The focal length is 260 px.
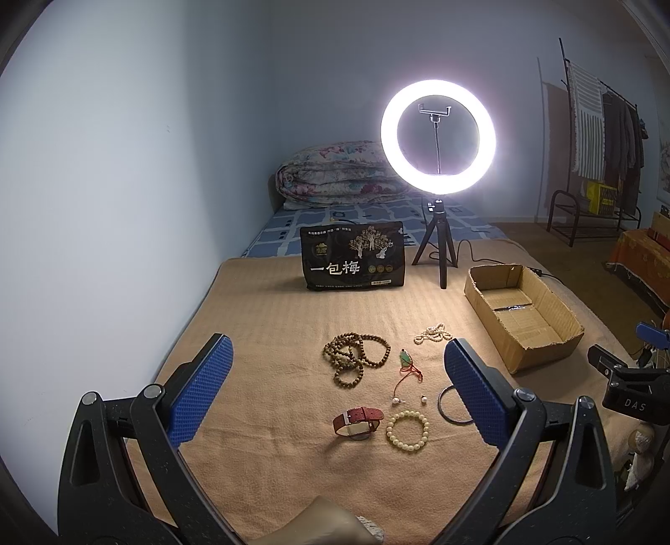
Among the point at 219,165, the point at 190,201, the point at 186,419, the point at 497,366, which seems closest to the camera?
the point at 186,419

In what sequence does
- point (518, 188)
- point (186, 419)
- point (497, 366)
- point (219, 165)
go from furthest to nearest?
1. point (518, 188)
2. point (219, 165)
3. point (497, 366)
4. point (186, 419)

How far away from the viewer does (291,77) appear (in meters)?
1.405

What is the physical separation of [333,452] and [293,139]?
5.784ft

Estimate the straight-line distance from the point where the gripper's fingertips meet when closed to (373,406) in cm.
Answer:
26.9

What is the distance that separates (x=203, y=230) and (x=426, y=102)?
2.131ft

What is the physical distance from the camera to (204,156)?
0.632m

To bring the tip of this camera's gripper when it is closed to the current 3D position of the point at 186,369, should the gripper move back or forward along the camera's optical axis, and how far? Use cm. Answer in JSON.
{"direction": "back", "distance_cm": 5.1}

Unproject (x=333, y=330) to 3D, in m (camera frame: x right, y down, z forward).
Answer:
(-0.003, 0.128, 0.486)

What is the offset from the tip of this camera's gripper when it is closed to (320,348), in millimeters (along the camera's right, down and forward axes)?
(-26, 115, 315)

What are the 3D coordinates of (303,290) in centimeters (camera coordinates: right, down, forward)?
(-7.8, 6.3, 62.3)

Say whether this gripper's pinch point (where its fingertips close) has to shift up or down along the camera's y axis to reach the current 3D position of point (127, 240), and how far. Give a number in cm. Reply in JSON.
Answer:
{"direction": "up", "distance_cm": 7.9}

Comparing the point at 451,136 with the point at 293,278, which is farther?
the point at 293,278

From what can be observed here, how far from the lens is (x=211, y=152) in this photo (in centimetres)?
67.4

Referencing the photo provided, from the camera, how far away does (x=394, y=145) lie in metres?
0.498

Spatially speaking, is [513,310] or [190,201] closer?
[513,310]

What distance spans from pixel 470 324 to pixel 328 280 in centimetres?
33.2

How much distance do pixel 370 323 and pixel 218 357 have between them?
16.66 inches

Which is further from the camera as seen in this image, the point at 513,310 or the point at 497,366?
the point at 513,310

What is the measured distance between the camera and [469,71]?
1.329 meters

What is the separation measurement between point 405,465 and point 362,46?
2023 millimetres

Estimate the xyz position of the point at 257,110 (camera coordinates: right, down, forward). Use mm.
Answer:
(-386, -758, 1071)

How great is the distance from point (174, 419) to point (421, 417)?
0.334m

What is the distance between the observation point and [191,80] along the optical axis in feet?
1.636

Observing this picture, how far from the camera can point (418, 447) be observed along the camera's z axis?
0.844 feet

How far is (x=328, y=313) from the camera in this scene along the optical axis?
534 millimetres

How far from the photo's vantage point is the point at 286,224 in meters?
1.155
